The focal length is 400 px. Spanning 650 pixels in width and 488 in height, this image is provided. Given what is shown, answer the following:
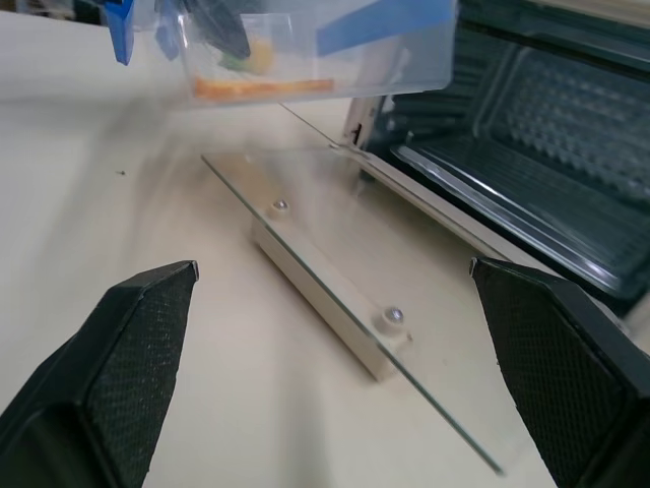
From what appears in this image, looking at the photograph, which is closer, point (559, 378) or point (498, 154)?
point (559, 378)

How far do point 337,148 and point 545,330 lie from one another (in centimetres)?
30.0

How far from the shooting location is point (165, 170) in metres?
0.316

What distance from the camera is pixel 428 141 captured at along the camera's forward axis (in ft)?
1.377

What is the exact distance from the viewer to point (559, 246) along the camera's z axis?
308 mm

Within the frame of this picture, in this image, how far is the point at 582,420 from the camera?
62 mm

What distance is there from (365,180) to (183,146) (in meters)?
0.170

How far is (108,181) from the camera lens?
0.287 metres

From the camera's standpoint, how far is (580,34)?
0.255 meters

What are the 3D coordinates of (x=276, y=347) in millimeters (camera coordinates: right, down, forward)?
(-21, 51, 197)

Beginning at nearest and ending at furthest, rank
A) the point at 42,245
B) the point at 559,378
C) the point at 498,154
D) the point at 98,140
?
the point at 559,378
the point at 42,245
the point at 98,140
the point at 498,154

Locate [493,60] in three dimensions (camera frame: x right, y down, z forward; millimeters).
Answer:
(168, -177, 385)

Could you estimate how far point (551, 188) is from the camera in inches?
16.29

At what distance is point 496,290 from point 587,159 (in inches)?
15.15

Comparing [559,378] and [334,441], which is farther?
[334,441]

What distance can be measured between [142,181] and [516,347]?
283mm

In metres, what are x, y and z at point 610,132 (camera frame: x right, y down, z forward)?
(0.267, -0.101, 0.363)

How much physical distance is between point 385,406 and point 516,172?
0.345 meters

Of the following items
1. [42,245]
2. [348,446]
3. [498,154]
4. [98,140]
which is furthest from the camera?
[498,154]

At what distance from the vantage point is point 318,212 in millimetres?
312

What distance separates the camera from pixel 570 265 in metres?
0.279

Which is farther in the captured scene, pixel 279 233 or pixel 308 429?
pixel 279 233

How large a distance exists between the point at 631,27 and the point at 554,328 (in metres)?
0.248
